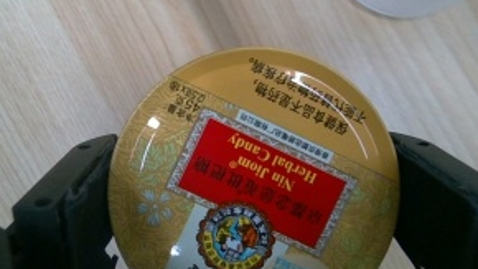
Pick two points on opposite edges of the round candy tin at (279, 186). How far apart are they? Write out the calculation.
Real size ≈ 6.6 cm
Endpoints: (109, 186), (398, 186)
Size in the image = 398 - 109 = 289 px
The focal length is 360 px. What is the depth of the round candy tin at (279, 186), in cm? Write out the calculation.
Distance = focal length × real size / size in the image = 360 × 6.6 / 289 = 8.2 cm
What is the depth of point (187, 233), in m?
0.081
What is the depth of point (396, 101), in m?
0.131
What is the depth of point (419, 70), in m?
0.131
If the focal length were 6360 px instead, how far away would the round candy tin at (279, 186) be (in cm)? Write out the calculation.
Distance = focal length × real size / size in the image = 6360 × 6.6 / 289 = 145.2 cm
